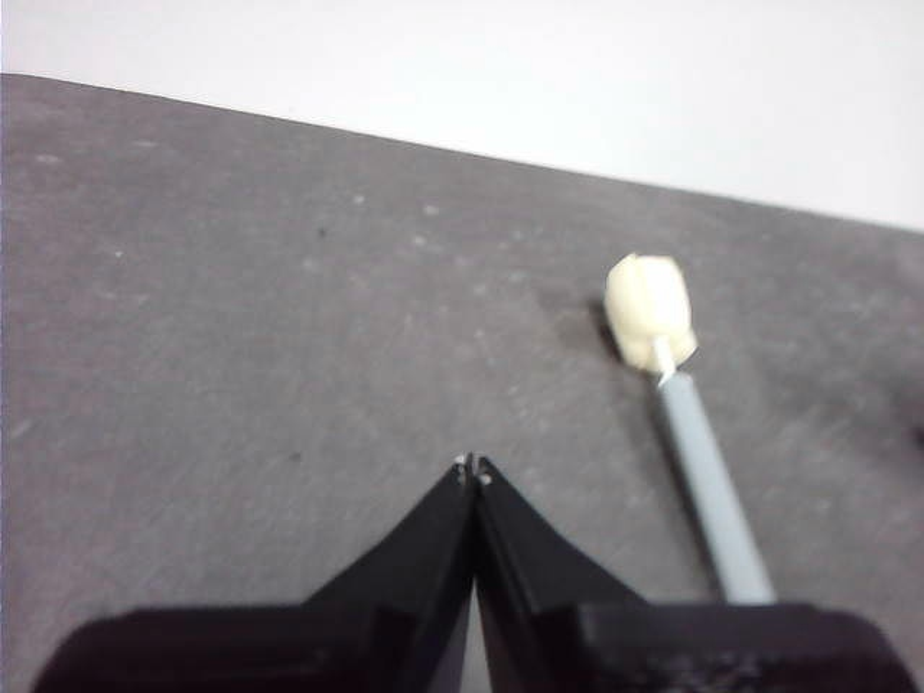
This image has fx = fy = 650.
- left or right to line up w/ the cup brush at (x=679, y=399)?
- Right.
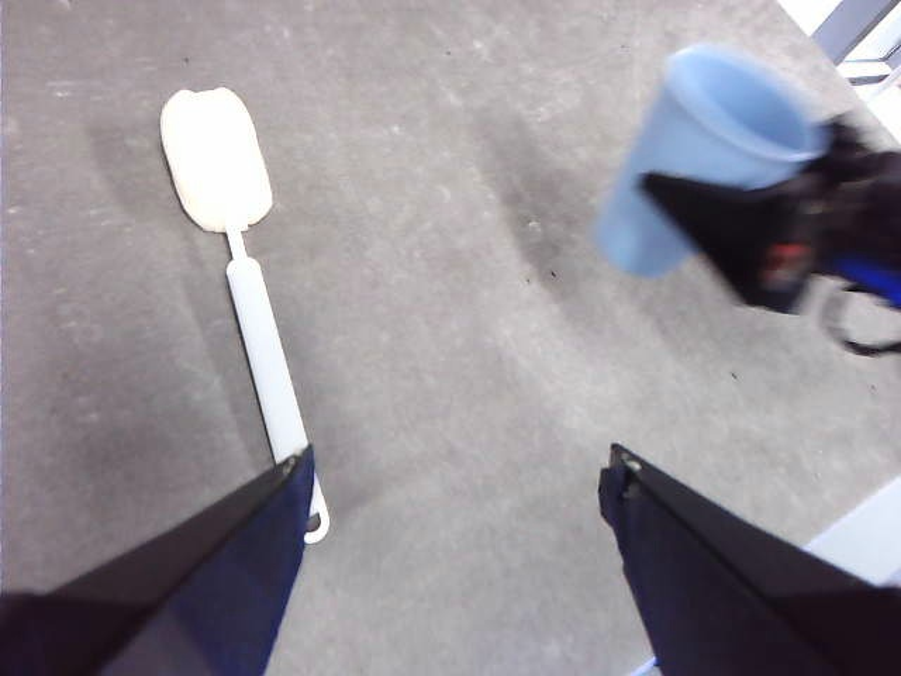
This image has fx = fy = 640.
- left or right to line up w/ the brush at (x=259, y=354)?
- Left.
